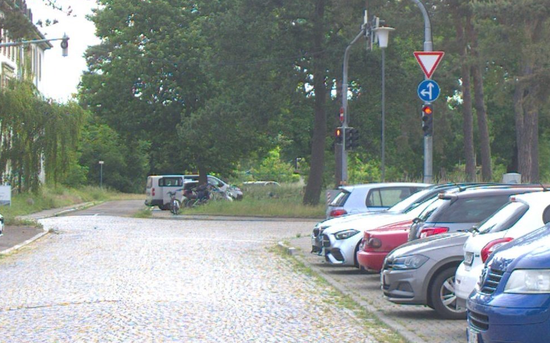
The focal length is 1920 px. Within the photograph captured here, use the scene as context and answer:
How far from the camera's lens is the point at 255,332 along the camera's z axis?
767 inches

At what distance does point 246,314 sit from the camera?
2189cm

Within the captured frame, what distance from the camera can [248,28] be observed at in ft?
257

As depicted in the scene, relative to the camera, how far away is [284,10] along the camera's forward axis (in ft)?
258

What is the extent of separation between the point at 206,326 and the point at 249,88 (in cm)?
6022

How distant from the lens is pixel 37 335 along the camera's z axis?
1858cm

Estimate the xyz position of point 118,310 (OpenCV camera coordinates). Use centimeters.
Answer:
(-178, 157, 2173)

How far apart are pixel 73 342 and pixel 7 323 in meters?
2.79

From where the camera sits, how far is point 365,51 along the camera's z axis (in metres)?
78.3

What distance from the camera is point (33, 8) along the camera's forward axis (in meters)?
60.5

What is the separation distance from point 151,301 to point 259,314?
2270mm

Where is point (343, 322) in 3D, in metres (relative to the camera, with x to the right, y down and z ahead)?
(0.75, 1.66, 21.28)

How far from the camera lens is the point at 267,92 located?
79345 mm

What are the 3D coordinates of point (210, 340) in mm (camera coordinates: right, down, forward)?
(-615, 1603, 18314)

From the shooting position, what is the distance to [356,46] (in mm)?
78374
